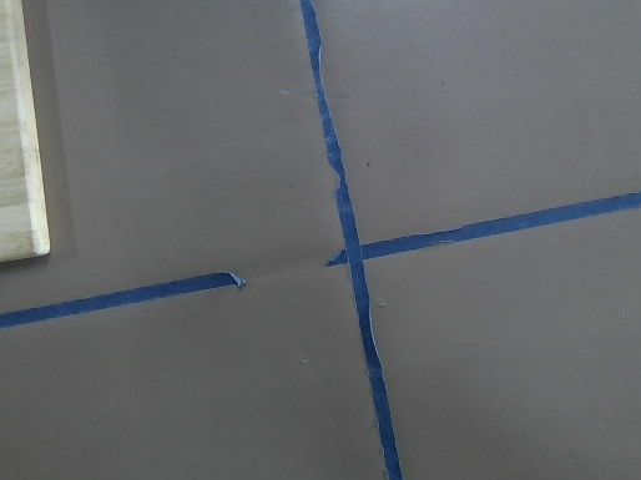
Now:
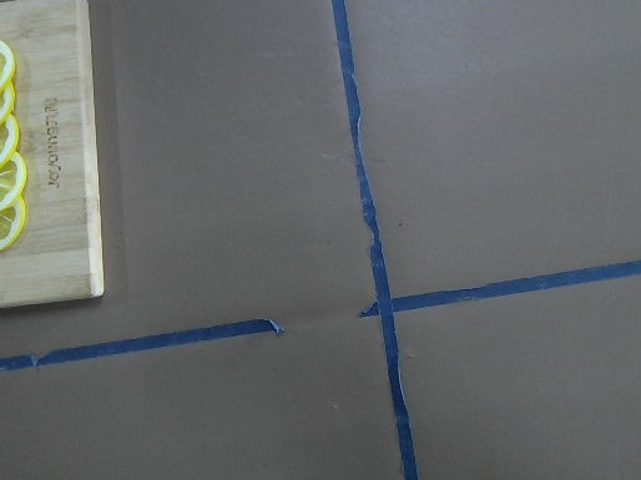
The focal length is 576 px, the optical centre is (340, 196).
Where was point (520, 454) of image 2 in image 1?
[501, 403]
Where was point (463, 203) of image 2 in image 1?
[436, 139]
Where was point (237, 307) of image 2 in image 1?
[195, 260]
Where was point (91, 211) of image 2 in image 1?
[29, 162]
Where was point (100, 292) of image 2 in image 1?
[45, 250]
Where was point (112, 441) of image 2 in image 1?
[69, 407]
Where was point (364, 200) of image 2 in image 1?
[328, 139]
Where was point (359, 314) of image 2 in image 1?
[327, 263]
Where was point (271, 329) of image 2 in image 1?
[232, 283]
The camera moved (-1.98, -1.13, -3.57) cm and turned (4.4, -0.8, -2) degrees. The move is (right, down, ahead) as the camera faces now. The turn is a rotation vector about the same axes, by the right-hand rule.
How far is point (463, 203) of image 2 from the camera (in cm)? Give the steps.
Same point in image 1: (436, 139)
Lens distortion: small
With the camera's turn undone = (436, 139) rotated by (-4.4, 0.8, 2) degrees = (445, 187)
Parallax in x = 445 − 463 = -18 px
Pixels from centre = 445 − 340 = 105 px
Depth = (focal length × move right − pixels from centre × move ahead) ÷ parallax = (576 × (-1.98) − 105 × (-3.57)) ÷ (-18) = (-1140.48 − (-374.85)) ÷ (-18) = -765.63 ÷ (-18) = 42.5 cm
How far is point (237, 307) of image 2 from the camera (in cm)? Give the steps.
Same point in image 1: (195, 260)
Lens distortion: small
With the camera's turn undone = (195, 260) rotated by (-4.4, 0.8, 2) degrees = (199, 300)
Parallax in x = 199 − 237 = -38 px
Pixels from centre = 199 − 340 = -141 px
Depth = (focal length × move right − pixels from centre × move ahead) ÷ parallax = (576 × (-1.98) − (-141) × (-3.57)) ÷ (-38) = (-1140.48 − 503.37) ÷ (-38) = -1643.85 ÷ (-38) = 43.3 cm
